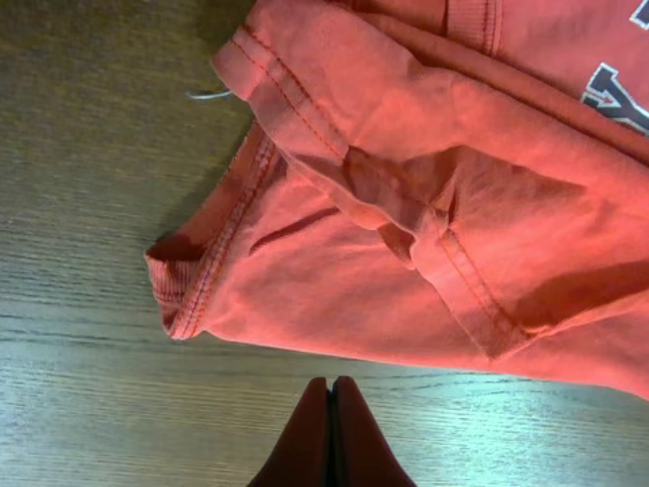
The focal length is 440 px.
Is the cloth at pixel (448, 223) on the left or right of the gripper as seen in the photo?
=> Right.
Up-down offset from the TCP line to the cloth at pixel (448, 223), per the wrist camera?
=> Up by 8 mm.
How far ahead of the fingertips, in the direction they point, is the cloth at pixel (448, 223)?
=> 77 mm.
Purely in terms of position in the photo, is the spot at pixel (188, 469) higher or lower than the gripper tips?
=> Lower.
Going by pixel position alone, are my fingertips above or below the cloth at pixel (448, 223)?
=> Below.
